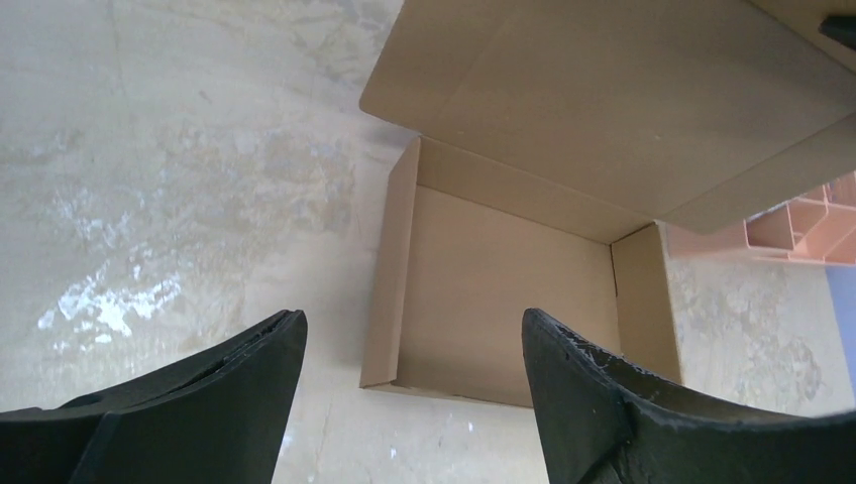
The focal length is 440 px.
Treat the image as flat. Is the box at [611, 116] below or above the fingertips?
above
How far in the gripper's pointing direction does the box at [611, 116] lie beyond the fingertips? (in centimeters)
19.1
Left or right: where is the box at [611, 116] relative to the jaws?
right
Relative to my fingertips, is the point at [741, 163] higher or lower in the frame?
higher
